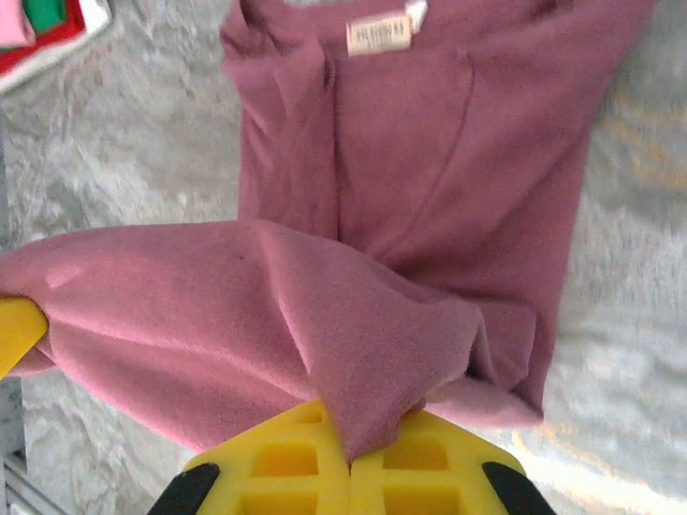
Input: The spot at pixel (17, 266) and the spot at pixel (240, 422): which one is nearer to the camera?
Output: The spot at pixel (240, 422).
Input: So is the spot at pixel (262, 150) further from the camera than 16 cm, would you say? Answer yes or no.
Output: Yes.
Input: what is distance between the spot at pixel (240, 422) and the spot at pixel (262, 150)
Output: 18.6 cm.
